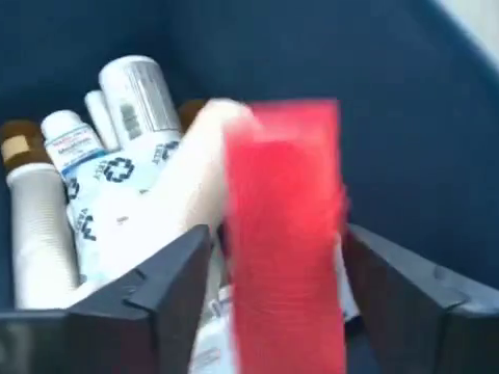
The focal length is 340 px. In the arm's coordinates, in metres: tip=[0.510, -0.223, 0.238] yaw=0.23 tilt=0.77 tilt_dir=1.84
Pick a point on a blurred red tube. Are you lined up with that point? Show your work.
Blurred red tube: pixel (284, 249)
Going straight down, the gripper lands at: (285, 244)
Gap right in the image ~ -0.001 m
Gap up in the image ~ -0.004 m
Image right, in the arm's axes = (cos(yaw), sin(yaw)) = (cos(0.23), sin(0.23)) = (0.974, 0.228)
Image up, in the arm's axes = (-sin(yaw), cos(yaw)) = (-0.228, 0.974)
Move = gap right * image right + gap up * image up = -0.001 * (0.974, 0.228) + (-0.004) * (-0.228, 0.974) = (0.000, -0.004) m
New position = tip + move = (0.510, -0.223) + (0.000, -0.004) = (0.510, -0.227) m
Length of the move = sqrt(0.000**2 + (-0.004)**2) = 0.004 m
Lined up (within 0.02 m)? 0.004 < 0.02, so yes
